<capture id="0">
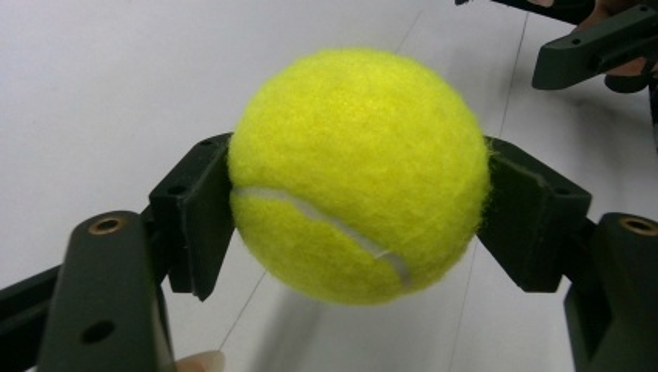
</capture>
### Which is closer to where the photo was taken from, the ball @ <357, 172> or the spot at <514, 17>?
ball @ <357, 172>

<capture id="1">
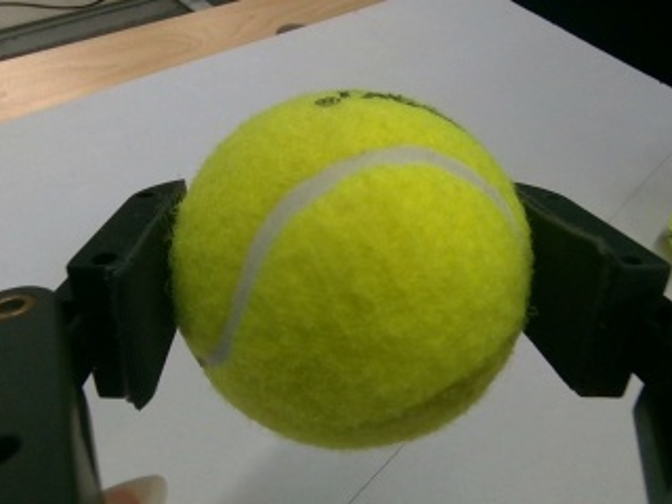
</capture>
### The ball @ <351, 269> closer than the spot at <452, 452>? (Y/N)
Y

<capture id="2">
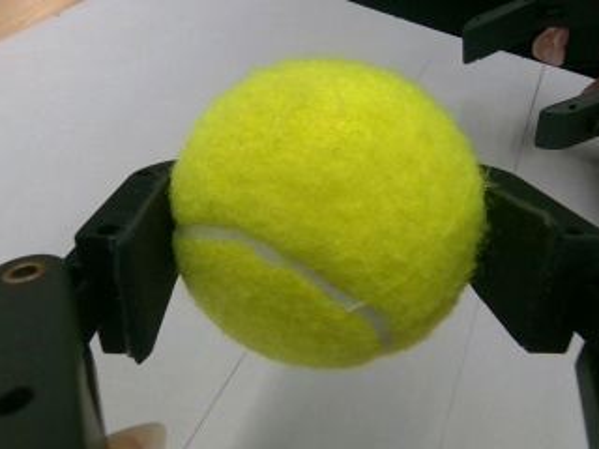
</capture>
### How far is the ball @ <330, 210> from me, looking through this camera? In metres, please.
0.056

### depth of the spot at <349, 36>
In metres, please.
0.381

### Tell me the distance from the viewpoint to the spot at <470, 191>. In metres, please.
0.065

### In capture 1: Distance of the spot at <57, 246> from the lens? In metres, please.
0.228

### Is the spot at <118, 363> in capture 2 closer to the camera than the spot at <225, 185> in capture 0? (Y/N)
N

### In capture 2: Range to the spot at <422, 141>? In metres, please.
0.061

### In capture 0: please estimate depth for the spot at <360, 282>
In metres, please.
0.060

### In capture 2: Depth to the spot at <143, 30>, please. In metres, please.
0.345

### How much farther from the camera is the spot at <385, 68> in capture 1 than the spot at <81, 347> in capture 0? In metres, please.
0.358

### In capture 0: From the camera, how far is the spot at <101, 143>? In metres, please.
0.188

